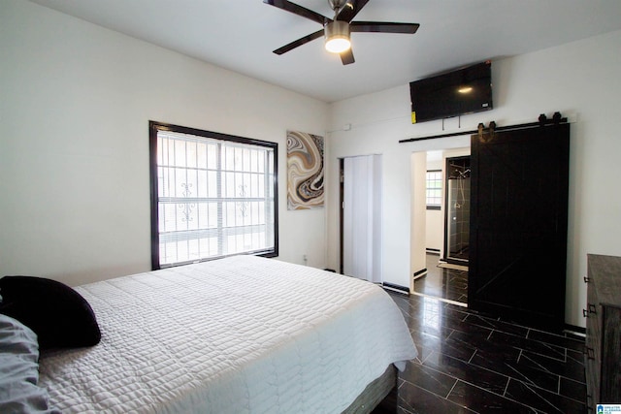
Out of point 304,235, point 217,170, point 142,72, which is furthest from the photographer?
point 304,235

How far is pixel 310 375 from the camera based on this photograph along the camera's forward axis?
4.09 ft

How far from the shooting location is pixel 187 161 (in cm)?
312

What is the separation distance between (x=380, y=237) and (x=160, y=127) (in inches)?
131

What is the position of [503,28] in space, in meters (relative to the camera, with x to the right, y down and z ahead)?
(1.79, -1.66, 2.53)

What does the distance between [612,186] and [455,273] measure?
273cm

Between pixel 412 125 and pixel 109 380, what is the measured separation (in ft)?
13.2

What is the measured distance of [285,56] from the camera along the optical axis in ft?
10.1

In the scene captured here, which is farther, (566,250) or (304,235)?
(304,235)

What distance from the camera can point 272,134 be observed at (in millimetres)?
3914

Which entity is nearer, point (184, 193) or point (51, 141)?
point (51, 141)

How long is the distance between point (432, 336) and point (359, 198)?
2.36 metres

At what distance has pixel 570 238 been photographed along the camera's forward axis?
284 cm

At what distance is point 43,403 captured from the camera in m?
0.80

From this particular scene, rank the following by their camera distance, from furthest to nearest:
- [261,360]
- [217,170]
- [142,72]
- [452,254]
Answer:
1. [452,254]
2. [217,170]
3. [142,72]
4. [261,360]

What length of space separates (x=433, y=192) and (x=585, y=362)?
16.5 ft

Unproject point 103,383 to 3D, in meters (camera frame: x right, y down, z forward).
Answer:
(-0.73, 0.62, 0.96)

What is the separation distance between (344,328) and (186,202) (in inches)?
93.7

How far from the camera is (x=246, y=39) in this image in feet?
8.87

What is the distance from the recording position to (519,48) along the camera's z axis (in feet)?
9.55

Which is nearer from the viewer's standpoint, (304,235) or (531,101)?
(531,101)

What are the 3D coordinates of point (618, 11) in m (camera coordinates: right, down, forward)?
(2.56, -1.63, 2.27)

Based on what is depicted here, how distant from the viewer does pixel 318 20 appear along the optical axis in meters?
1.98
